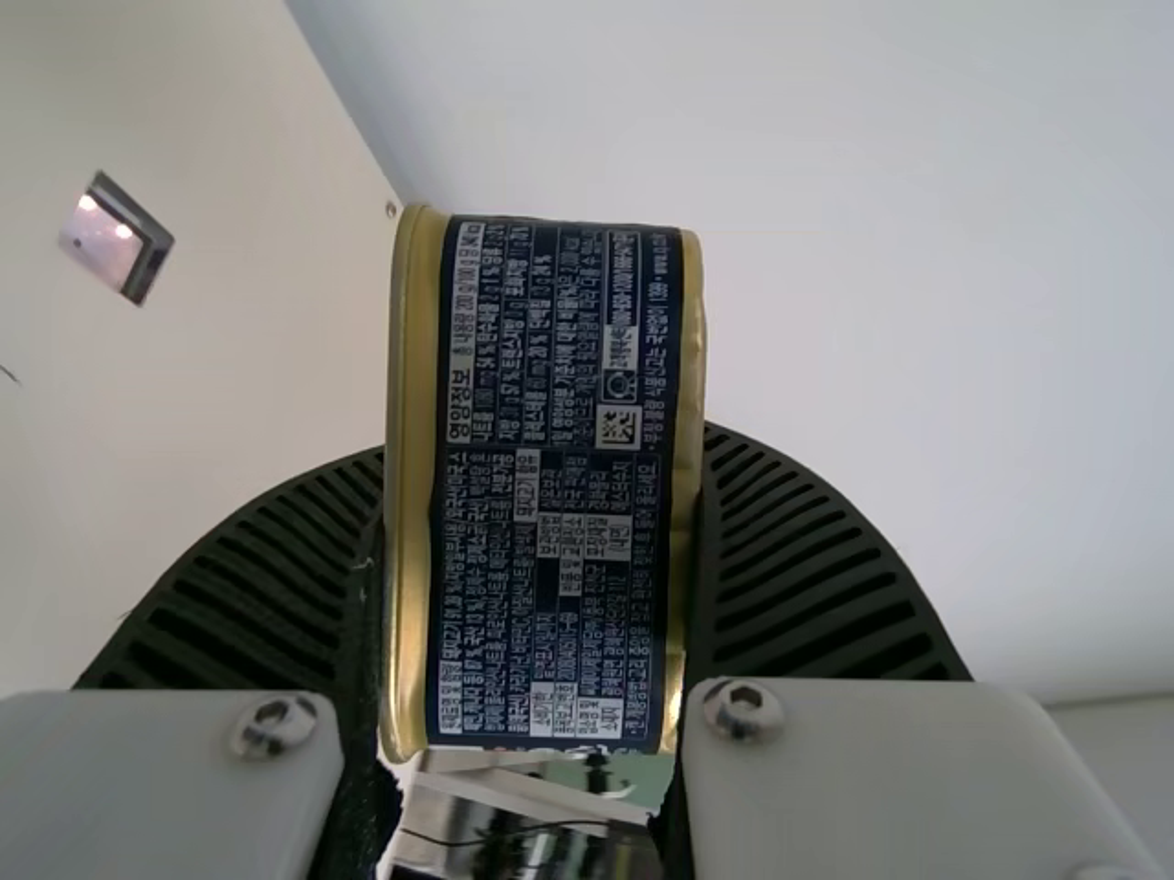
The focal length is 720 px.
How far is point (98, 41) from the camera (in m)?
0.392
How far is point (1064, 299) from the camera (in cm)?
67.0
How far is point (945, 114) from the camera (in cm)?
54.4
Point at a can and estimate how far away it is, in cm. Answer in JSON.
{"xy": [547, 358], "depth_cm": 10.4}
